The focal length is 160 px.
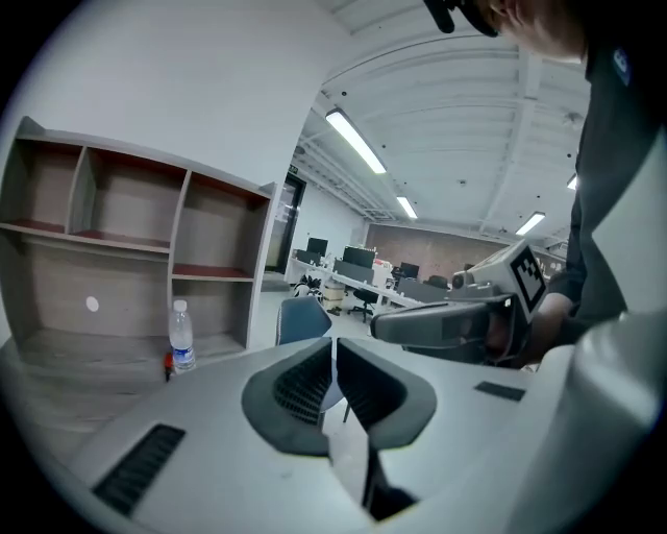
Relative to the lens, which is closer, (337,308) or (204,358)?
(204,358)

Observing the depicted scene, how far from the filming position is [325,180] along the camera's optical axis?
3511 millimetres

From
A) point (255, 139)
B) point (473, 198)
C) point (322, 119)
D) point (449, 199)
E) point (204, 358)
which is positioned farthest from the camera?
point (449, 199)

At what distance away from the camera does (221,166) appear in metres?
0.406

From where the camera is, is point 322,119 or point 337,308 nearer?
point 322,119

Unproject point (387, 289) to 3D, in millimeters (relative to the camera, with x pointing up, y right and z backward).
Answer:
(-366, 835, -2351)

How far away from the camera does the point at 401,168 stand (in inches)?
93.66

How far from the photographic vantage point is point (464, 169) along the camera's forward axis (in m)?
1.763

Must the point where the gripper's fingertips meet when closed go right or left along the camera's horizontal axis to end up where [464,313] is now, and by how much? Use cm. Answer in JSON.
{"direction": "right", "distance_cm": 10.2}

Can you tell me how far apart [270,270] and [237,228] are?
3.216 m

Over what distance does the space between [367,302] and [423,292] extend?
3.912 feet

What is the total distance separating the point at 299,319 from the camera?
2.989 ft

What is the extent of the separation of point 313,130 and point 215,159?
7.173ft

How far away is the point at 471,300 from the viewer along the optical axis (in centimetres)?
12.7

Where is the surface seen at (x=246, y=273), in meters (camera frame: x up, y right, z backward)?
(-0.028, -0.306, -0.512)

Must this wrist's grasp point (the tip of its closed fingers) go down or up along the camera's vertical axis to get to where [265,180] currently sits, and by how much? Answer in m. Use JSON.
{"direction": "up", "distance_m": 0.383}

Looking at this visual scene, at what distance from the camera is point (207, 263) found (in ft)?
1.505

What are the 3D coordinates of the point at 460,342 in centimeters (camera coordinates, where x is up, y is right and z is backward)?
(-6.6, 10.8, -10.5)

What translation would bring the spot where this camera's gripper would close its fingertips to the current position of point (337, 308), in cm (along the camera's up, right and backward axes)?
(-82.4, 7.0, -307.3)

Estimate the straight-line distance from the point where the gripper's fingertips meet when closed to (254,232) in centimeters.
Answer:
51.5

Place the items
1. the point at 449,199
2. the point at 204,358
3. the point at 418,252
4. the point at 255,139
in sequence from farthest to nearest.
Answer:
the point at 418,252
the point at 449,199
the point at 255,139
the point at 204,358

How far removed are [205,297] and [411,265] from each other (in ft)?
15.539

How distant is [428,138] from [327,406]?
2822mm

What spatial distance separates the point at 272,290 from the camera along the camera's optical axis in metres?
3.217

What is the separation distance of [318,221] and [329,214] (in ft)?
1.418

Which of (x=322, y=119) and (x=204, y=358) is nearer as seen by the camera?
(x=204, y=358)

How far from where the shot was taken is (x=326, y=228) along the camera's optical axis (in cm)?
421.6
